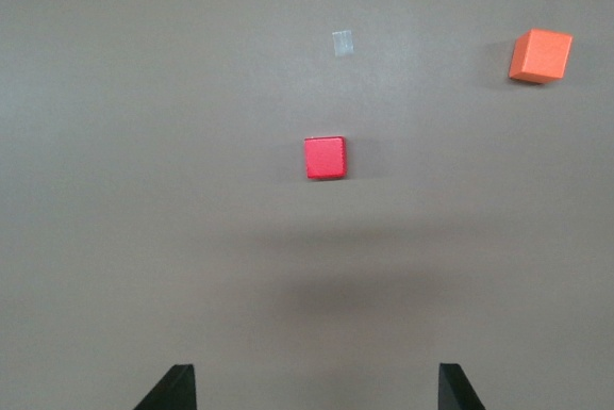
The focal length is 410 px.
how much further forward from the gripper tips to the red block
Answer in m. That'd be 0.359 m.
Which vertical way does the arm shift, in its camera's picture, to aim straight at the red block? Shift up, then it points at the red block.
